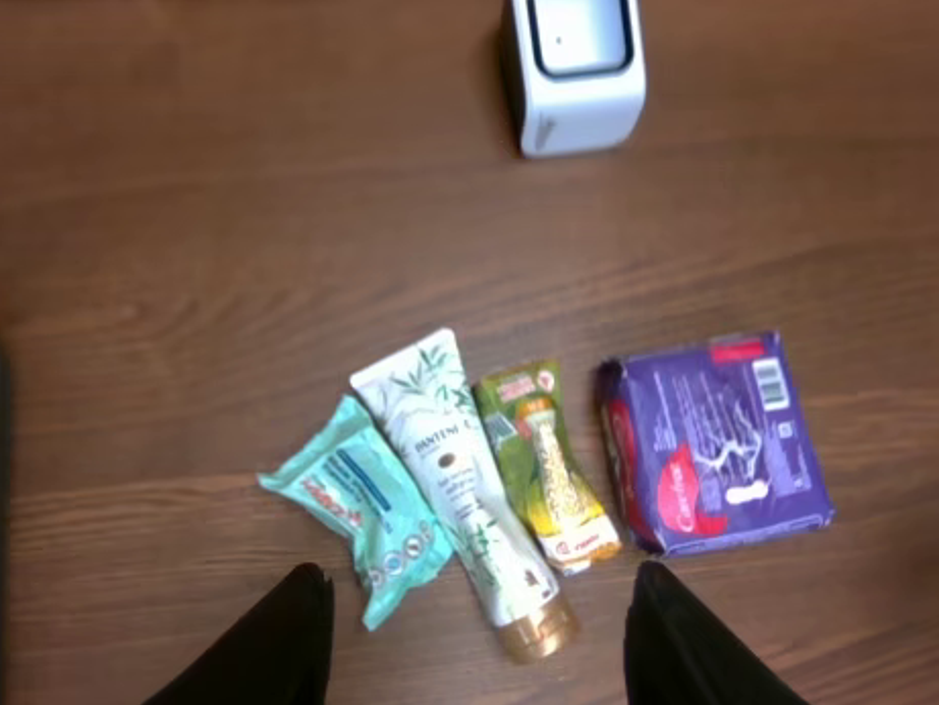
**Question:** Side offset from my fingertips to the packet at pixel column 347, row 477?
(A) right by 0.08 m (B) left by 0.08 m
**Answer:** (B) left by 0.08 m

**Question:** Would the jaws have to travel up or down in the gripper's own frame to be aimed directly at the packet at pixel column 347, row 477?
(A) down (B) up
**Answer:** (A) down

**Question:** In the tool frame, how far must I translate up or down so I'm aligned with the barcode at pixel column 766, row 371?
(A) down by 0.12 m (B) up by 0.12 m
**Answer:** (A) down by 0.12 m

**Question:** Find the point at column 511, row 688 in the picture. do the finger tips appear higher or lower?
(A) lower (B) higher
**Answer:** (B) higher

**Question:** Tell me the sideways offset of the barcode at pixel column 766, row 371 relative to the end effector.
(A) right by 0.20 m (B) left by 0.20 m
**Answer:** (A) right by 0.20 m

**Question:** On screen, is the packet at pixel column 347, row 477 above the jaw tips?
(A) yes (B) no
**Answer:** (A) yes

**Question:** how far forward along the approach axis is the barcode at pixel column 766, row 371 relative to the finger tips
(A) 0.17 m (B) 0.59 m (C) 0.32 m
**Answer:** (C) 0.32 m

